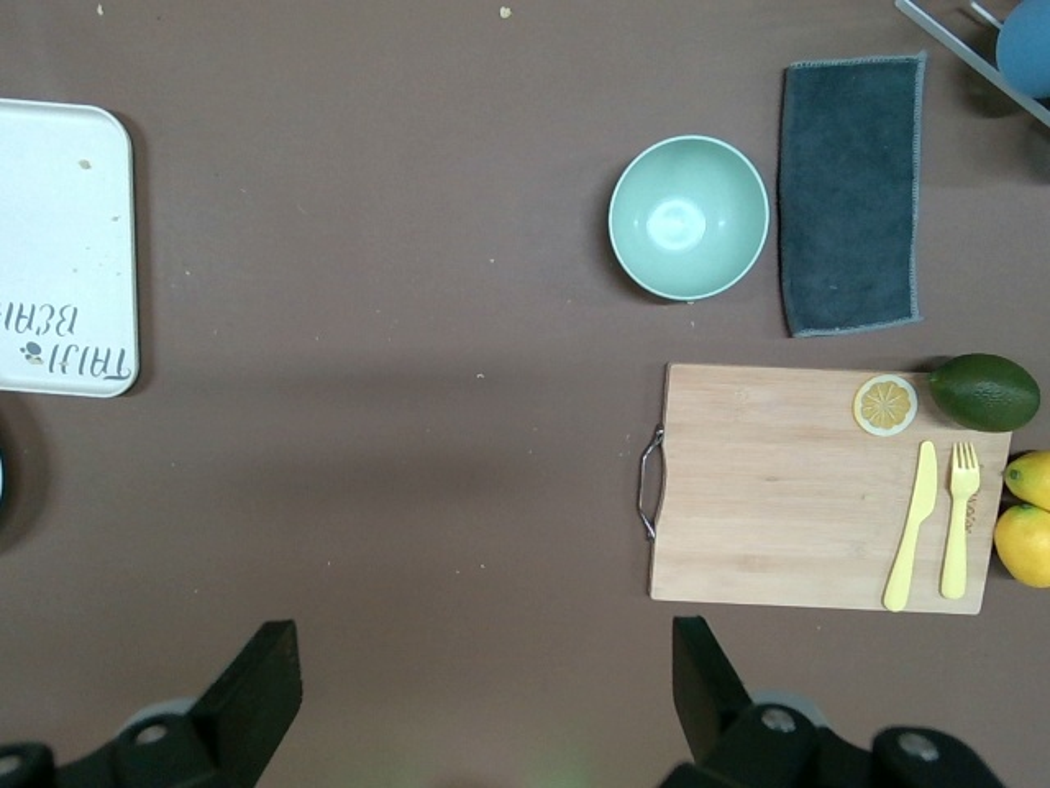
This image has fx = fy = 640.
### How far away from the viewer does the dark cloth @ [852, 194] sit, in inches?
It's roughly 22.4in from the lens.

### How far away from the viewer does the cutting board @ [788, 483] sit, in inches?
It's roughly 24.0in from the lens.

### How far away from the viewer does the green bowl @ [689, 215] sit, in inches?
It's roughly 22.4in from the lens.

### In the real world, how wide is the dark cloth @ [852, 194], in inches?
Maybe 5.0in.

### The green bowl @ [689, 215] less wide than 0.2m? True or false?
True

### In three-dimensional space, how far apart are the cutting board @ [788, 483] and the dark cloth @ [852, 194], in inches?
Approximately 10.7in.

